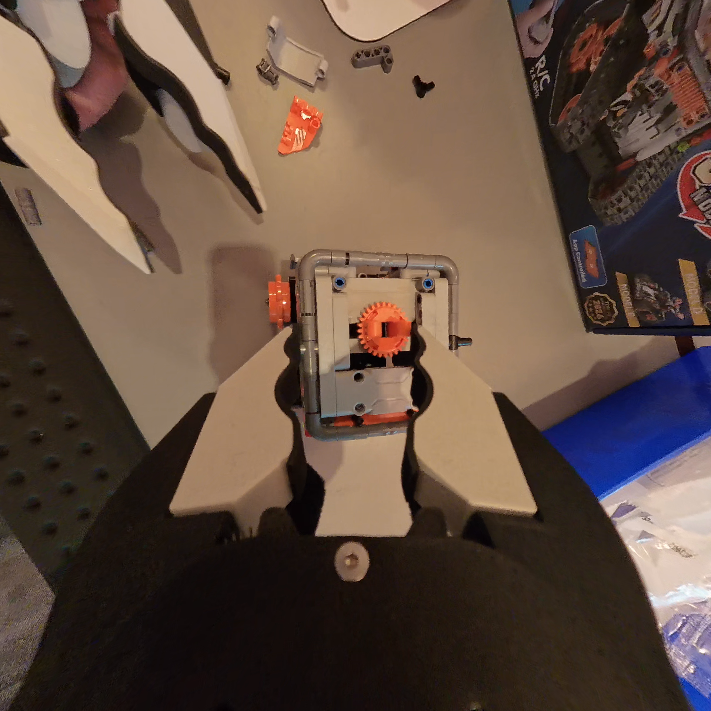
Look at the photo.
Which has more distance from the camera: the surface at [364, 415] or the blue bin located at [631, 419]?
It would be the blue bin located at [631, 419].

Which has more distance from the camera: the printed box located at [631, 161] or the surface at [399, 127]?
It would be the surface at [399, 127].

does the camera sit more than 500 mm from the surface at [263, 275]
No

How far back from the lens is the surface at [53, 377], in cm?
Estimated at 20.8 cm.

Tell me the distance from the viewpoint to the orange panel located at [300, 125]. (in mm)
It's about 237 mm away.

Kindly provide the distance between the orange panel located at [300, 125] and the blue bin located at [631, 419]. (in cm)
Close to 36.0 cm.

